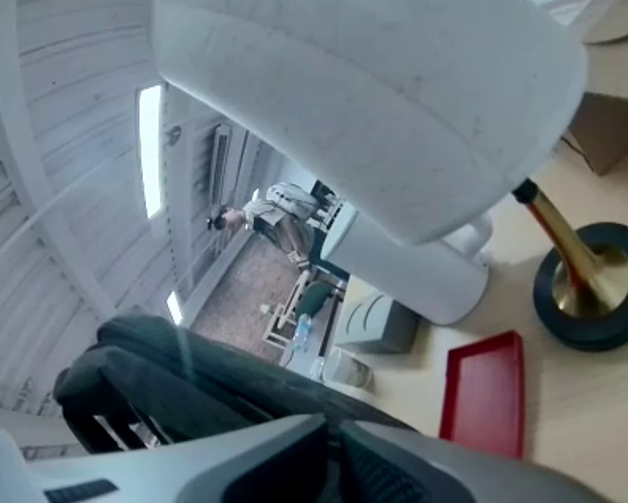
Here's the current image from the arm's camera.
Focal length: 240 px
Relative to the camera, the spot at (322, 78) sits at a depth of eight centimetres.
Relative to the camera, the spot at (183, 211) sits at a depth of three hundred thirty-six centimetres.
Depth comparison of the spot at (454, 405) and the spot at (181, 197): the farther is the spot at (181, 197).
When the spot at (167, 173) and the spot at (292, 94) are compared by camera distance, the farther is the spot at (167, 173).
